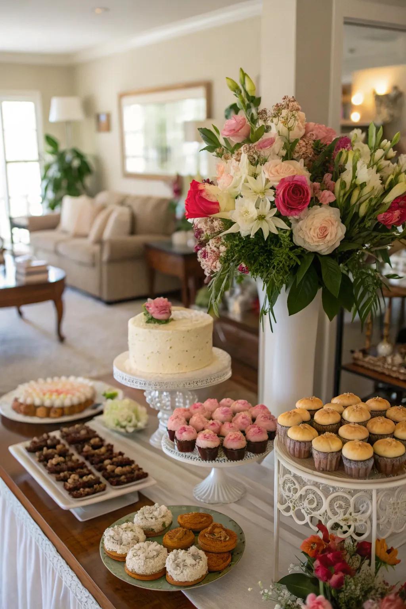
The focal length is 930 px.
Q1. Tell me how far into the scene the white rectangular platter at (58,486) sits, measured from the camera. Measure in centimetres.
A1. 208 cm

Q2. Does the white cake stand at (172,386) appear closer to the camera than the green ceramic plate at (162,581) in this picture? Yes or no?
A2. No

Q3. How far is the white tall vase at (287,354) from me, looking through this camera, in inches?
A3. 82 in

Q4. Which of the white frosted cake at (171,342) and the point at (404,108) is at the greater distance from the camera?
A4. The point at (404,108)

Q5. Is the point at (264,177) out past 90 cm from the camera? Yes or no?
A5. Yes

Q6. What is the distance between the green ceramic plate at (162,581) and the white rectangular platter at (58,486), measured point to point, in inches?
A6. 17 in

